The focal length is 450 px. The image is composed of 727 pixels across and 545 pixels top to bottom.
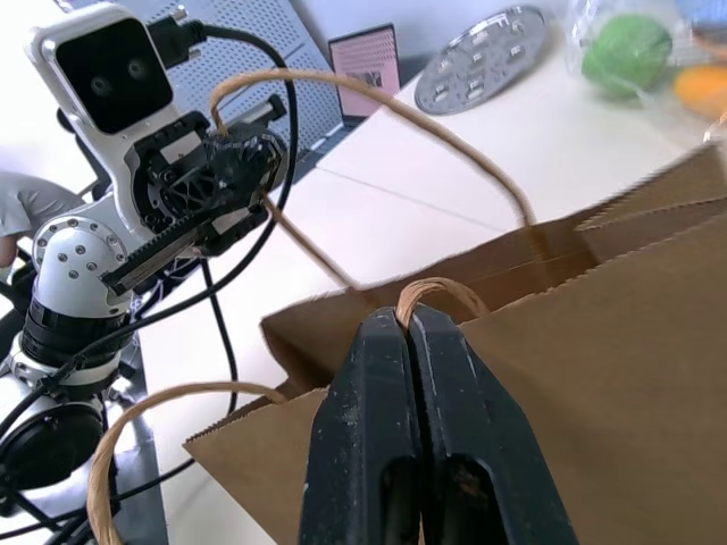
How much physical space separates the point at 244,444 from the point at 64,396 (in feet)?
0.607

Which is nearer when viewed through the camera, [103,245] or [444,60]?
[103,245]

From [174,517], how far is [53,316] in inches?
8.04

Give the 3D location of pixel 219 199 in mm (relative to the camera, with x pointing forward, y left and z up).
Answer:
(177, 55, 29)

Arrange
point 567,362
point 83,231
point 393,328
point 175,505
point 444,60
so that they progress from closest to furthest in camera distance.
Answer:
1. point 393,328
2. point 567,362
3. point 83,231
4. point 175,505
5. point 444,60

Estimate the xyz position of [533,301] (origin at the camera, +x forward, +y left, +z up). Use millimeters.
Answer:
(105, -41, -7)

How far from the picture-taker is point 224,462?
0.602 ft

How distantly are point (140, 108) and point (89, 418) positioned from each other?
22.2 cm

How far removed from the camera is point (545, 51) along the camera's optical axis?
56.5 centimetres

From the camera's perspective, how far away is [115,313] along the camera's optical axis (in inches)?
11.22

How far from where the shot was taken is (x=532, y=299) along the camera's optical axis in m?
0.105

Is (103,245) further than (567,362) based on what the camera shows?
Yes

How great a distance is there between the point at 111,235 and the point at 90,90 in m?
0.103

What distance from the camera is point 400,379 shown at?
0.069 meters

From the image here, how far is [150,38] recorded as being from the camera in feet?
0.615

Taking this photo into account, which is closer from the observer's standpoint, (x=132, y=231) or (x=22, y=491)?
(x=132, y=231)

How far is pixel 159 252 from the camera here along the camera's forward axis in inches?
6.82

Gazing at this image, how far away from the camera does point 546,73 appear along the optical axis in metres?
0.531

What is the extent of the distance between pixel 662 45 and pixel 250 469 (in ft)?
1.473

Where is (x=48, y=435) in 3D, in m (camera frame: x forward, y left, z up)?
(0.281, 0.197, -0.104)

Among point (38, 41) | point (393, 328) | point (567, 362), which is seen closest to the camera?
point (393, 328)

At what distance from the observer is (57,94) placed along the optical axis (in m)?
0.178
